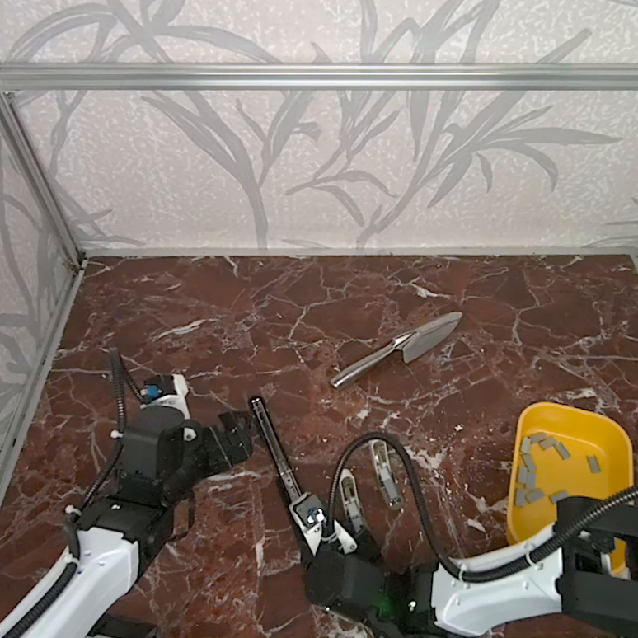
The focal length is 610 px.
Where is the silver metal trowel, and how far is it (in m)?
(414, 343), 1.081 m
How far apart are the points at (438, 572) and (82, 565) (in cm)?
34.3
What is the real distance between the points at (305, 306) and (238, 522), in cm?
41.8
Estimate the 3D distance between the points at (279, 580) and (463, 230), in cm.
75.5
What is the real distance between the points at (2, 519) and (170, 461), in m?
0.404
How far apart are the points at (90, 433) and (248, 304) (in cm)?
35.8
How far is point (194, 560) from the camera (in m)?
0.856
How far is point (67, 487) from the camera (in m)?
0.927
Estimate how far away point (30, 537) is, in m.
0.879
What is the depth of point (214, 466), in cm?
77.9
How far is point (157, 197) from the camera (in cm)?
117.6
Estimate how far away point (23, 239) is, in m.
1.106
